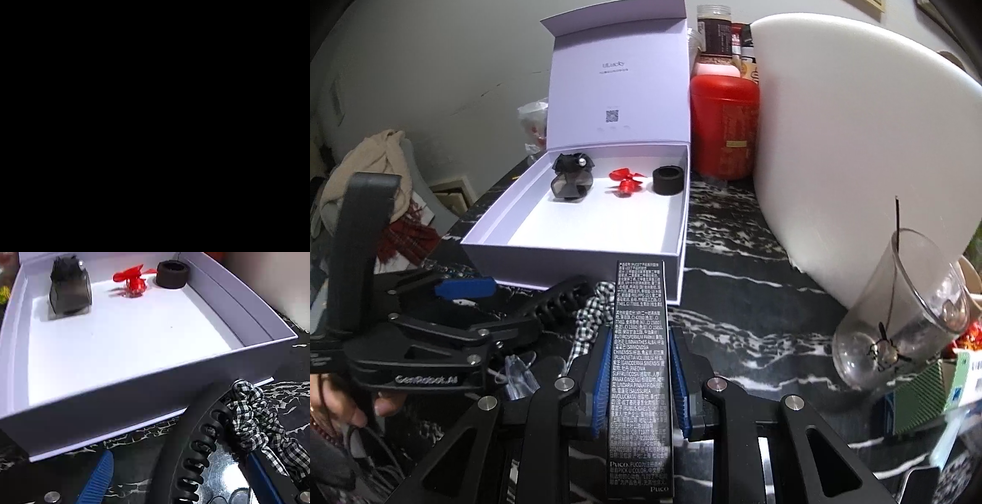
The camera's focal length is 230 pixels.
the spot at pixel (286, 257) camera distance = 23.3 centimetres
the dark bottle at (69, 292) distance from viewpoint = 21.6 centimetres
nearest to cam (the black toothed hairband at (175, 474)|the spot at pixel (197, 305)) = the black toothed hairband at (175, 474)
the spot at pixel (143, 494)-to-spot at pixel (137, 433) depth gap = 2.7 centimetres
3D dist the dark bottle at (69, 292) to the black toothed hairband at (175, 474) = 20.5 centimetres
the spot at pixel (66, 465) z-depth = 14.1 centimetres
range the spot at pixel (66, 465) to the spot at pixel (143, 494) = 5.8 centimetres
